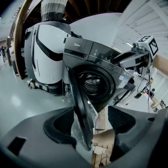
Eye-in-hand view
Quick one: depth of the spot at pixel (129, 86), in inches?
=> 31.3
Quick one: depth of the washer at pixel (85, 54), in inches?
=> 12.1
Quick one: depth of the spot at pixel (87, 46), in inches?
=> 10.8
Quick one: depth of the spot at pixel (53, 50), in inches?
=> 19.0
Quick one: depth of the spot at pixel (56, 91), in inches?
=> 30.8
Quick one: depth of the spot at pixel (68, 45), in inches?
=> 11.9
